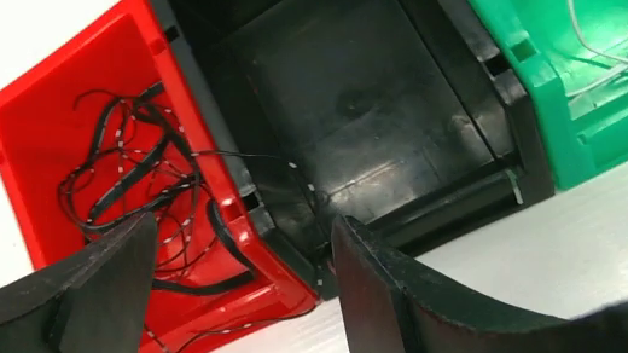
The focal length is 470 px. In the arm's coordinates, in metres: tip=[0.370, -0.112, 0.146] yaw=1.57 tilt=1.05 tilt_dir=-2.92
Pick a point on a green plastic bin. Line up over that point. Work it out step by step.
Green plastic bin: pixel (592, 133)
Going straight down, the gripper lands at: (323, 224)
Offset right in the picture ~ 0.118 m
Offset up in the picture ~ 0.035 m
Picture right, in the arm's axes = (cos(yaw), sin(yaw)) = (cos(1.57), sin(1.57)) = (0.001, 1.000)
Picture up, in the arm's axes = (-sin(yaw), cos(yaw)) = (-1.000, 0.001)
Move = offset right * picture right + offset up * picture up = 0.118 * (0.001, 1.000) + 0.035 * (-1.000, 0.001) = (-0.035, 0.118) m
Goal = tip + move = (0.370, -0.112) + (-0.035, 0.118) = (0.335, 0.006) m
Distance to move = sqrt((-0.035)**2 + 0.118**2) = 0.123 m
Lined up to begin with (within 0.02 m)? 0.123 >= 0.02, so no
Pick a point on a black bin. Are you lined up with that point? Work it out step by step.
Black bin: pixel (335, 55)
Going straight down, the gripper lands at: (323, 224)
Offset right in the picture ~ 0.006 m
Offset up in the picture ~ 0.096 m
Picture right, in the arm's axes = (cos(yaw), sin(yaw)) = (cos(1.57), sin(1.57)) = (0.001, 1.000)
Picture up, in the arm's axes = (-sin(yaw), cos(yaw)) = (-1.000, 0.001)
Move = offset right * picture right + offset up * picture up = 0.006 * (0.001, 1.000) + 0.096 * (-1.000, 0.001) = (-0.096, 0.006) m
Goal = tip + move = (0.370, -0.112) + (-0.096, 0.006) = (0.274, -0.106) m
Distance to move = sqrt((-0.096)**2 + 0.006**2) = 0.096 m
Lined up (within 0.02 m)? 0.096 >= 0.02, so no
